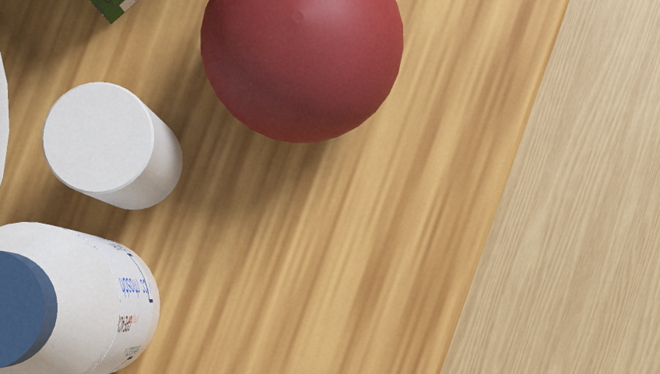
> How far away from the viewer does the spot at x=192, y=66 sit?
It's roughly 41.6 cm from the lens.
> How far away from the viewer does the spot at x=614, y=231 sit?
It's roughly 122.1 cm from the lens.
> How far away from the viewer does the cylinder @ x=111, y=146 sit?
It's roughly 35.2 cm from the lens.
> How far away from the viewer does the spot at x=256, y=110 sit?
It's roughly 36.4 cm from the lens.
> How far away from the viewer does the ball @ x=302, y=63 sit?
It's roughly 35.1 cm from the lens.
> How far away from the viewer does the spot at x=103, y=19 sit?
It's roughly 41.8 cm from the lens.
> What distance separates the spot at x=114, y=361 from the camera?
36.1 cm.
